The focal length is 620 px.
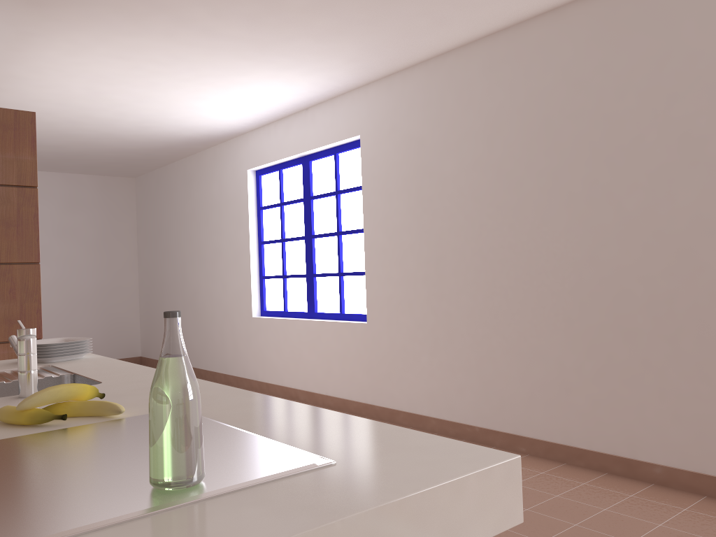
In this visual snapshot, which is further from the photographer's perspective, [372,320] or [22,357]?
[372,320]

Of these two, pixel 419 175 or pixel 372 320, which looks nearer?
pixel 419 175

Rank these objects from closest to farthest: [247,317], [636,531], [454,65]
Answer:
[636,531] → [454,65] → [247,317]

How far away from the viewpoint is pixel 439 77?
4079 mm

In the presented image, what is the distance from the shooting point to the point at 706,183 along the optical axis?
9.29 ft

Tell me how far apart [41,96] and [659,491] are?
15.6 feet

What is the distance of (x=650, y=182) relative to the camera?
303 centimetres

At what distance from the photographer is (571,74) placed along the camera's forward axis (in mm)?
3342

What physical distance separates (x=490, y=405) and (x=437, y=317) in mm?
677

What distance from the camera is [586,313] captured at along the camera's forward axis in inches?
130

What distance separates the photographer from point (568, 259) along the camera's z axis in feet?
11.1

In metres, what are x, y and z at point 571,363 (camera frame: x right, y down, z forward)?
(1.16, 0.52, 3.38)

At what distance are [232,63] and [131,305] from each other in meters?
5.06

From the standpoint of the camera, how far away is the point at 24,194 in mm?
3227

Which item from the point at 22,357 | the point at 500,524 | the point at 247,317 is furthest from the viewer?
the point at 247,317

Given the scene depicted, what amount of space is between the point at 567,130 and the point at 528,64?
1.59 feet

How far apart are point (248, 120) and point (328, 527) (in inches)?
205

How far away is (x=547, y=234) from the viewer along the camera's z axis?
3480 mm

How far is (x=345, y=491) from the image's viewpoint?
2.59 feet

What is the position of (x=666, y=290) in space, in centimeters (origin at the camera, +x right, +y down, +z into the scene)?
(148, 11, 298)

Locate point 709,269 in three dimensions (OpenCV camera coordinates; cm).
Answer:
(160, 0, 283)

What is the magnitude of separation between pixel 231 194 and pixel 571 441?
4.17 m

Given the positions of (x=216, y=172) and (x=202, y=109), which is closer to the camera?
(x=202, y=109)
